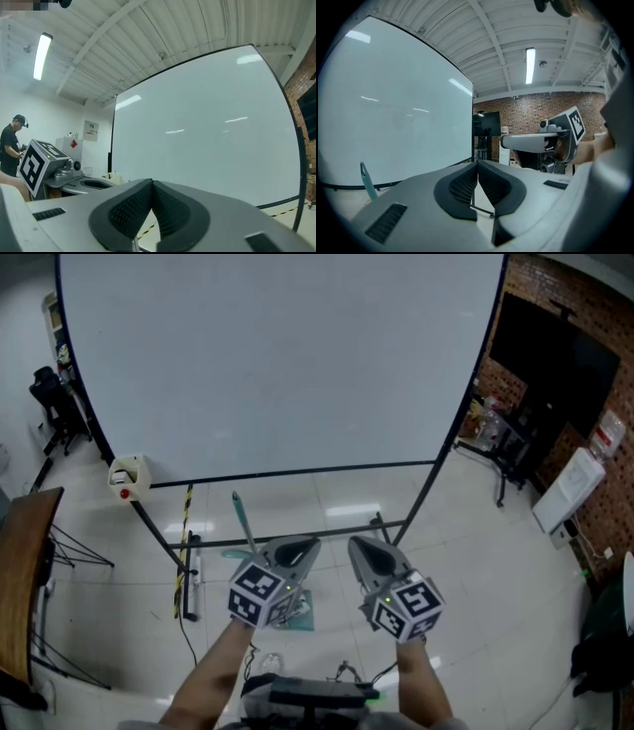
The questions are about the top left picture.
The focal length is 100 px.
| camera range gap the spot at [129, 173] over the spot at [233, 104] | 0.2 m. |
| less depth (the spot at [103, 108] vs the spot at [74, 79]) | The spot at [74, 79]. |
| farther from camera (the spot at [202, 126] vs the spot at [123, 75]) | The spot at [123, 75]. |
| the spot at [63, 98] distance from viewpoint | 2.1 m. |
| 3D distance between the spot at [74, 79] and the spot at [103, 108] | 1.3 m. |
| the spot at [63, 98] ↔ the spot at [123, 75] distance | 1.9 m. |
